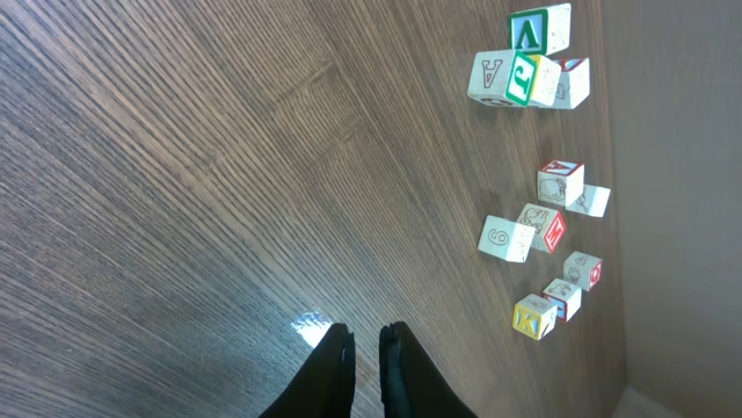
Operator check: the pale cube at (583, 265) left or right of TCP?
right
Approach-axis distance from fingertips to the white cube at (506, 238), please. Roughly is fine.
18cm
Ignoring left-right and up-down, how far ahead of the fingers along the gripper's pointing direction is the green-faced cube at (539, 24)? Roughly is fine.
21cm
To aim straight at the green-faced cube at (539, 24), how far up or down in the gripper's frame should the gripper travel? Roughly is fine.
up by 7cm
Is the gripper currently to the right of the green-faced cube at (539, 24), so that it must move left?
no
how much further does the gripper need to advance to be level with the pale cube at (583, 265)
Roughly is fine.
28cm
